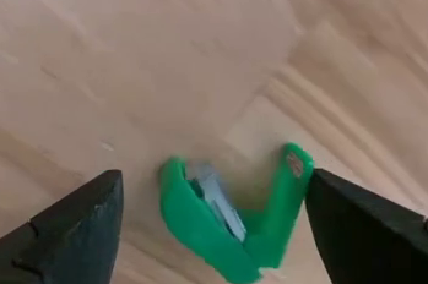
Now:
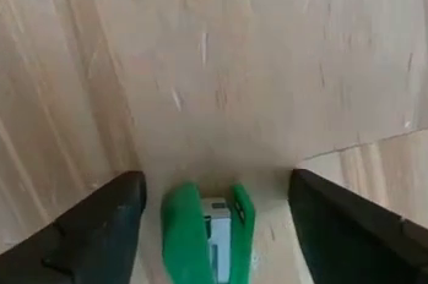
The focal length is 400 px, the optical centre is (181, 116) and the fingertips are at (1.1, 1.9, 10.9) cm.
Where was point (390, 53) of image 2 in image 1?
out of view
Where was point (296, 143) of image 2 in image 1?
[217, 116]
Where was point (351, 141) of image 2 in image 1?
[263, 77]
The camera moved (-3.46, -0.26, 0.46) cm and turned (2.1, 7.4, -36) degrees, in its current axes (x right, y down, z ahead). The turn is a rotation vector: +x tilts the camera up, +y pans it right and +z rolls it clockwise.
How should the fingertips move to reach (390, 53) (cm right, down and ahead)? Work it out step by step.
In image 1: out of view, so can't triangulate
Depth ≈ 9.6 cm
Right of the camera = (x - centre x) · depth / focal length = (390 - 181) · 9.6 / 400 = 5.0 cm
Down from the camera = (y - centre y) · depth / focal length = (53 - 116) · 9.6 / 400 = -1.5 cm
Offset = (right, down, depth) - fingertips = (5.0, -1.5, 9.6) - (1.1, 1.9, 10.9) = (3.9, -3.4, -1.3) cm
Would the fingertips close on that exact spot? no
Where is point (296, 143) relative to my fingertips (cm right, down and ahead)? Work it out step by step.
In image 1: (217, 116)
Lens distortion: small
With the camera's turn undone = (217, 116) rotated by (-2.1, -7.4, 36) degrees = (157, 135)
Disparity in x = 157 - 296 = -139 px
Pixels from centre = 157 - 181 = -24 px
Depth = (focal length · move right - pixels from centre · move ahead) / disparity = (400 · (-3.46) - (-24) · 0.46) / (-139) = (-1384 - (-11.04)) / (-139) = -1372.96 / (-139) = 9.9 cm
Right of the camera = (x - centre x) · depth / focal length = (296 - 181) · 9.9 / 400 = 2.8 cm
Down from the camera = (y - centre y) · depth / focal length = (143 - 116) · 9.9 / 400 = 0.7 cm
Offset = (right, down, depth) - fingertips = (2.8, 0.7, 9.9) - (1.1, 1.9, 10.9) = (1.7, -1.2, -1.0) cm
Would the fingertips close on that exact spot? maybe
